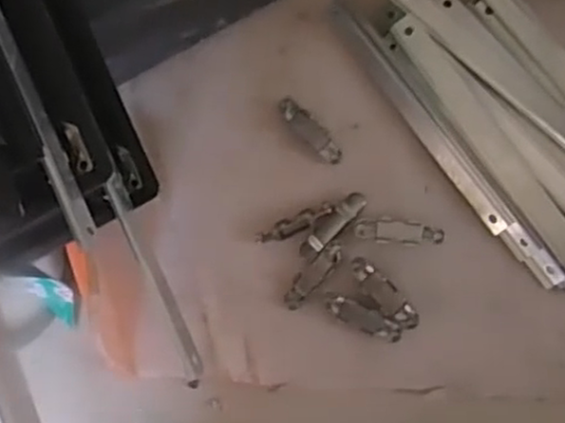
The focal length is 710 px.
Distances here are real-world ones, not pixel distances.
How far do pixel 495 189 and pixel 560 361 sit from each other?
12.3 cm

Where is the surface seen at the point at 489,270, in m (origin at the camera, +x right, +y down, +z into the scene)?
(0.141, 0.040, 0.480)

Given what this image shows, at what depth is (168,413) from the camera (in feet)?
1.781

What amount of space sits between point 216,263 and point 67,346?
147mm

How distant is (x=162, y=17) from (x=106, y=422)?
308mm

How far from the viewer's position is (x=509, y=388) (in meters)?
0.477

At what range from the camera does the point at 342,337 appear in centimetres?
49.9

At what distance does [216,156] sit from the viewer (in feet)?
1.743

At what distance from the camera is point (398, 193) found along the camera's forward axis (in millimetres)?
498

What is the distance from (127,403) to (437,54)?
0.348 meters

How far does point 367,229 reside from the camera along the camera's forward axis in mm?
491

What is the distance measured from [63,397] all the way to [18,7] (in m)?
0.310

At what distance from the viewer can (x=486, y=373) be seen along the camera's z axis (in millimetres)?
480

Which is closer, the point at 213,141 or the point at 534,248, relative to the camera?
the point at 534,248

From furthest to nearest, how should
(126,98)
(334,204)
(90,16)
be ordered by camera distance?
(126,98)
(334,204)
(90,16)

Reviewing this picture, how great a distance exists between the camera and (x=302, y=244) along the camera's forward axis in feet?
1.668

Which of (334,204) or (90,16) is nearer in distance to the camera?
(90,16)

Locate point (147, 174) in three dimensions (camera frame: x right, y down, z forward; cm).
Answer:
(-8.2, -2.3, 43.5)

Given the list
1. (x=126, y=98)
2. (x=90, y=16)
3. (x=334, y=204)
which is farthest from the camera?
(x=126, y=98)

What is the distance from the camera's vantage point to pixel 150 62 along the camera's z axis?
0.547 meters

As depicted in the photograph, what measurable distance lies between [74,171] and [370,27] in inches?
9.50

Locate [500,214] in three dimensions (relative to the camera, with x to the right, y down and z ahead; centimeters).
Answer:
(14.6, 0.2, 47.2)

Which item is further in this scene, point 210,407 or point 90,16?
point 210,407
